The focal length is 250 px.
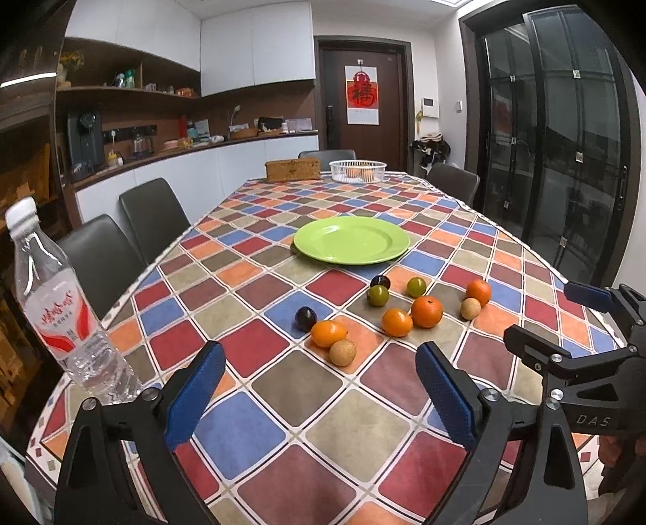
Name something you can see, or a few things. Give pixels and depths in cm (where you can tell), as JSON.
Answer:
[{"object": "water bottle", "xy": [60, 310]}, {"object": "white basket", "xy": [358, 169], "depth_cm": 94.9}, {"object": "empty green plate", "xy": [352, 240], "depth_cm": 48.7}, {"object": "wicker box", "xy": [292, 169], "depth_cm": 107.5}]

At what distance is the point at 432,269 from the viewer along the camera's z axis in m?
0.39

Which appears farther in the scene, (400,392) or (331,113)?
(331,113)

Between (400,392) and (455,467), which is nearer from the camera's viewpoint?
(455,467)

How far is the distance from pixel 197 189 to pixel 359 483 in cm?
184.5

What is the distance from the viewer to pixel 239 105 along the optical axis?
74.61 inches

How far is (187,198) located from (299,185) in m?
0.90

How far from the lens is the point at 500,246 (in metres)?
0.47

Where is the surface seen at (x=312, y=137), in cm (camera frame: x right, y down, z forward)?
(-6.7, -117.9, 191.5)

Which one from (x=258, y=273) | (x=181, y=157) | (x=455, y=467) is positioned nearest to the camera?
(x=455, y=467)

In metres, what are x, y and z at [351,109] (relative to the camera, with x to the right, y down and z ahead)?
(0.319, -1.704, 2.139)

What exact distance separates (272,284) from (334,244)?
0.517 ft

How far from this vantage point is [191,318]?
1.029 ft

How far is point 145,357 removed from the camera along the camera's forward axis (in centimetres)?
24.6

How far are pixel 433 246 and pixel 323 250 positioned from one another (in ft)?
0.73

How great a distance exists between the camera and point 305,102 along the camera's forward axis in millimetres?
1939

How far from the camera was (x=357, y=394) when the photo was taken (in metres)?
0.21

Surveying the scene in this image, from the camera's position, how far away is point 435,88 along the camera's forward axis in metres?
1.82
